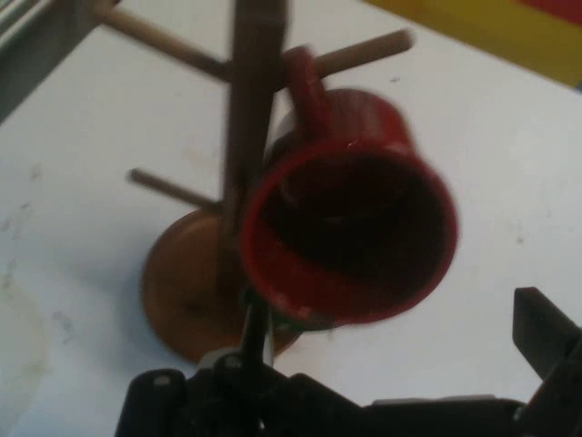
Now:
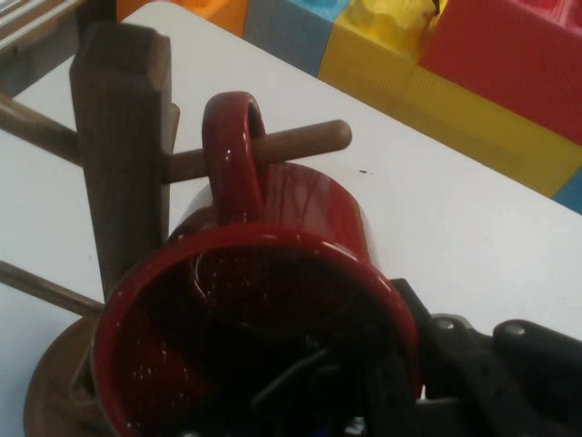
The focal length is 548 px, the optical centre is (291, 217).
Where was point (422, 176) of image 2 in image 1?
[450, 77]
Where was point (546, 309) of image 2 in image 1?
[566, 187]
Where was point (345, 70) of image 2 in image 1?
out of view
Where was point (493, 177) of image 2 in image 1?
[517, 72]
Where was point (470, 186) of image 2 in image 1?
[495, 82]
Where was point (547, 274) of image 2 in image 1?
[568, 157]
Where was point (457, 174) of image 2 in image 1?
[483, 72]
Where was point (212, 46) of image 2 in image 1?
out of view
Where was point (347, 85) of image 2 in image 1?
out of view
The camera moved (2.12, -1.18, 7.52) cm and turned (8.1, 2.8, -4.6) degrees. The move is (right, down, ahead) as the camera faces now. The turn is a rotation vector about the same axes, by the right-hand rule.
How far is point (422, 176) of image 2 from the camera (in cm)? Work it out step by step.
Match in image 1: (450, 77)
Lens distortion: small
Corrected for the turn = (450, 77) rotated by (-8.1, -2.8, 4.6) degrees = (425, 170)
Parallax in y = 170 − 176 = -6 px, too small to triangulate
Depth by eye ≈ 58.8 cm
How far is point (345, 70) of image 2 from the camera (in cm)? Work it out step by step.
Match in image 1: out of view, so can't triangulate
Depth by eye ≈ 95.6 cm
